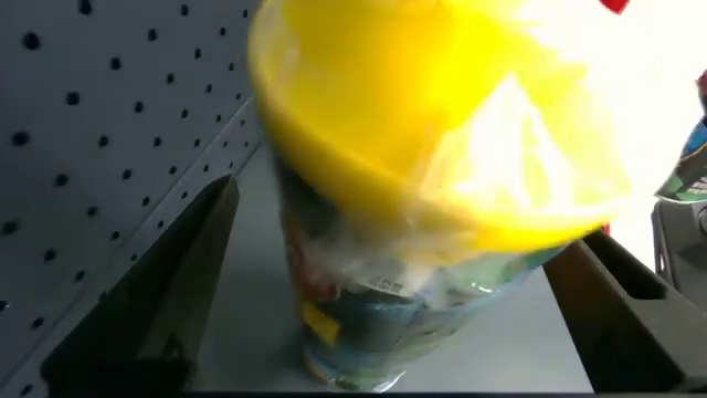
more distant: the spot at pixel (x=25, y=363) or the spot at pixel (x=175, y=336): spot at pixel (x=25, y=363)
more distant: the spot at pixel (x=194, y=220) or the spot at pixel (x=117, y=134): spot at pixel (x=117, y=134)
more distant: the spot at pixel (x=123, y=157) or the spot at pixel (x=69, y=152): spot at pixel (x=123, y=157)
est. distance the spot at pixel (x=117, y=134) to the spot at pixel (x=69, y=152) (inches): 1
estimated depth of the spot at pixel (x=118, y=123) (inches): 7
